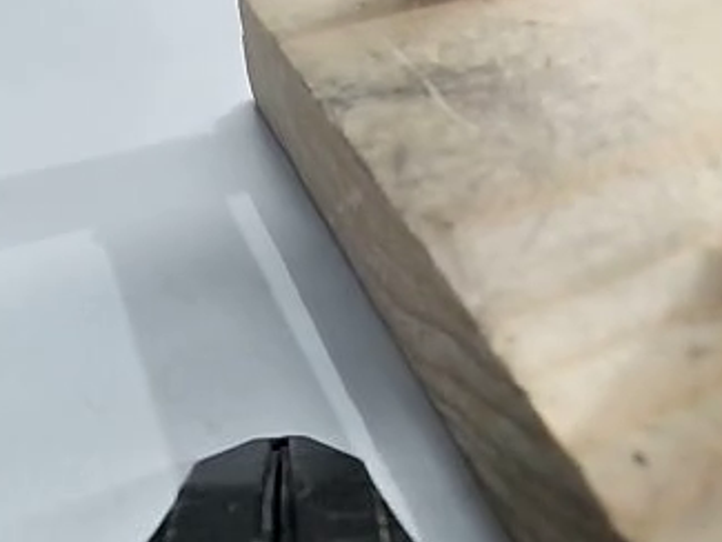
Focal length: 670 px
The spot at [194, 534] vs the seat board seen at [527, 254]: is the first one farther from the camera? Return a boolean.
False
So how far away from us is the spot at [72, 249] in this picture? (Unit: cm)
Close to 13.6 cm.
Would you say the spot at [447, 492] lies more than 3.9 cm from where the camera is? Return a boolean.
True
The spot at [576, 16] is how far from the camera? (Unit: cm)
Its depth is about 13.9 cm.
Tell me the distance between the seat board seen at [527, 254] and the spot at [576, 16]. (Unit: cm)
Close to 6.3 cm.
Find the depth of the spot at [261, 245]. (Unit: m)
0.135 m.
